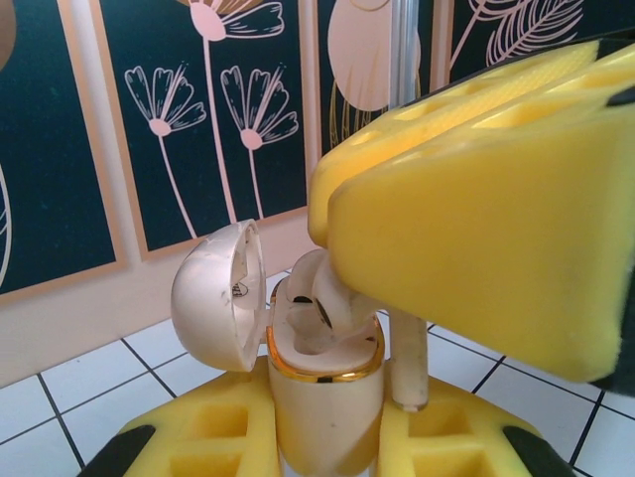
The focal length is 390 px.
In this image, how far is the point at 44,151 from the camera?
17.22 inches

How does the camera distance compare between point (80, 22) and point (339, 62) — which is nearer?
point (80, 22)

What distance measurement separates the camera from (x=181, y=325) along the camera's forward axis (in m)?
0.080

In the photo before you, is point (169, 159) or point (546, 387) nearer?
point (546, 387)

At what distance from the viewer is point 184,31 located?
51.6cm

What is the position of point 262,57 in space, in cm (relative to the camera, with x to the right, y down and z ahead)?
(-8.3, -28.5, 60.8)

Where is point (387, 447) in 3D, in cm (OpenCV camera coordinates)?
(1.2, 3.5, 6.6)

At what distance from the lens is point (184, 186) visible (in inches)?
22.20

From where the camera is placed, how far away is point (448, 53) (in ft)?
2.560

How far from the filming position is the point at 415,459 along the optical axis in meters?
0.064

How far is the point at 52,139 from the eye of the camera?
0.440 m

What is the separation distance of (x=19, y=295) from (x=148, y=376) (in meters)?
0.175

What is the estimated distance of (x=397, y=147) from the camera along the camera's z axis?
6.7 cm

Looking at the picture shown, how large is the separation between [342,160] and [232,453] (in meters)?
0.052

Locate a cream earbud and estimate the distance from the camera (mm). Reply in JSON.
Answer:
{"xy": [319, 298], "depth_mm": 63}

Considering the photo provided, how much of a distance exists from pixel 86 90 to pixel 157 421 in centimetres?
49.6

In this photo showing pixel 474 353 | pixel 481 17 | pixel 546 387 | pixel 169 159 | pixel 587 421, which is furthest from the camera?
pixel 481 17

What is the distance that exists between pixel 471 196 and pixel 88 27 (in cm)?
53.7

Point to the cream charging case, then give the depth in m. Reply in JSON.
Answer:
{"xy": [323, 407], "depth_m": 0.072}
